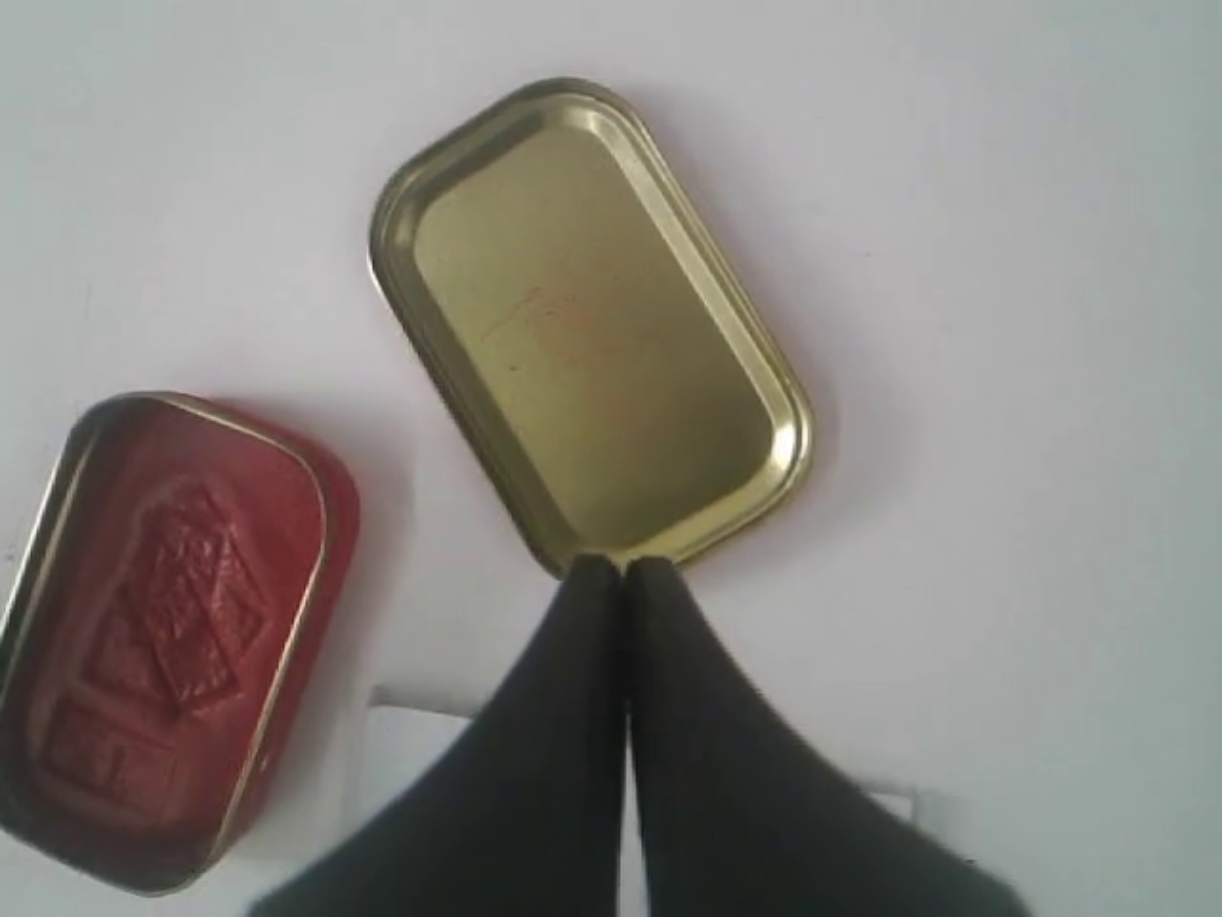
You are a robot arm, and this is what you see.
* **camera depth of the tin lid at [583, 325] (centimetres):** 27.2
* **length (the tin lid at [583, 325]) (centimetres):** 14.2
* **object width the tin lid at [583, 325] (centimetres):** 9.0
